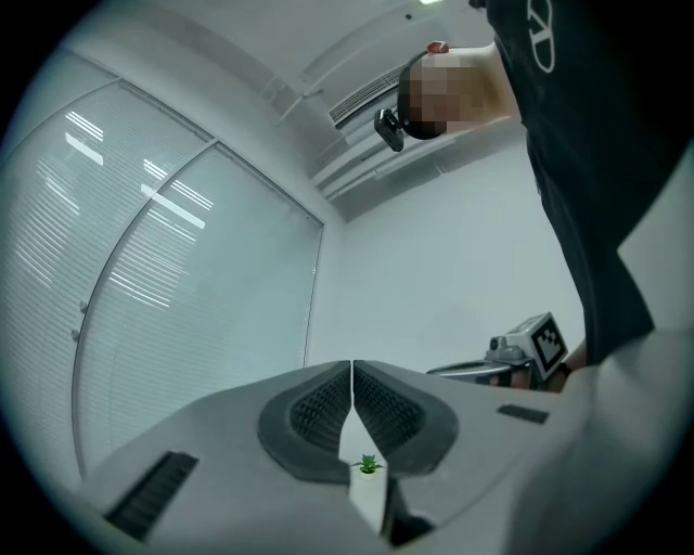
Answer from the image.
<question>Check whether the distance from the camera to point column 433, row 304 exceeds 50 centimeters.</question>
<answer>Yes</answer>
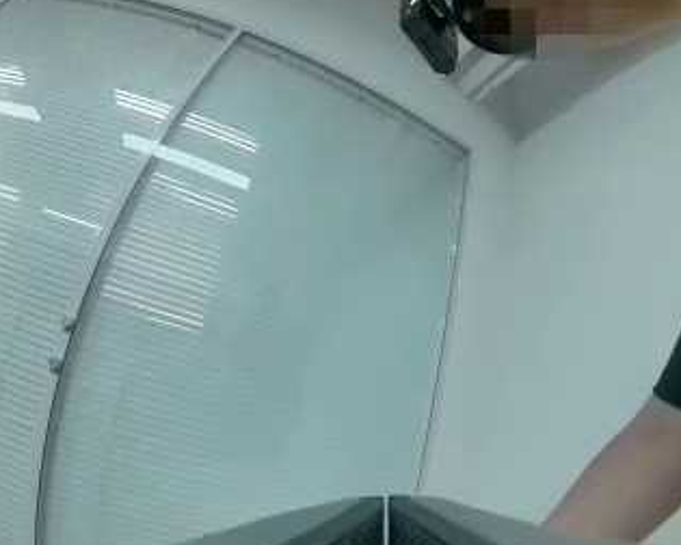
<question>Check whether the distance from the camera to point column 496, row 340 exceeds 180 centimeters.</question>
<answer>No</answer>
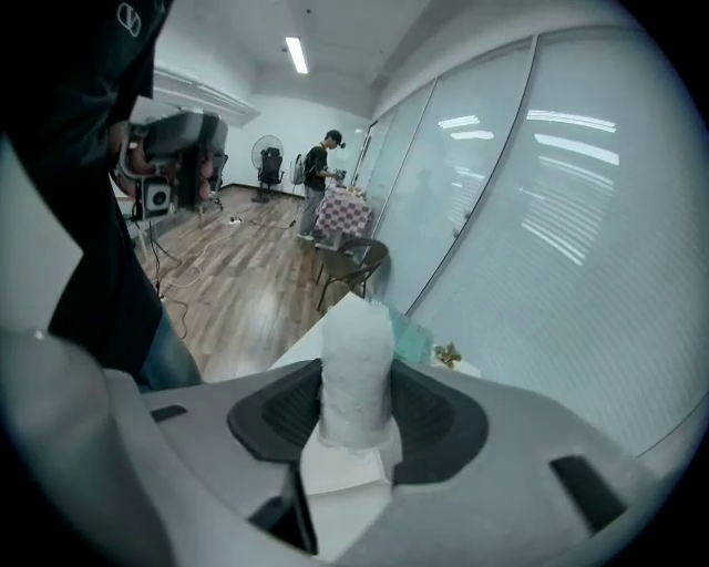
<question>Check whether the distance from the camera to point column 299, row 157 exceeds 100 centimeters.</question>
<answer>Yes</answer>
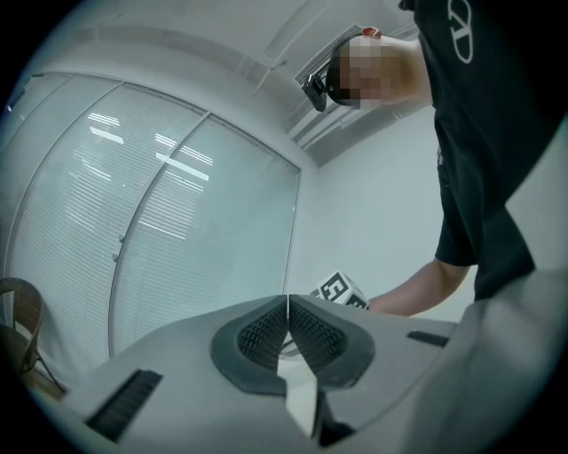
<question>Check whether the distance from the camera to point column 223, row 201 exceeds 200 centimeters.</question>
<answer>No</answer>
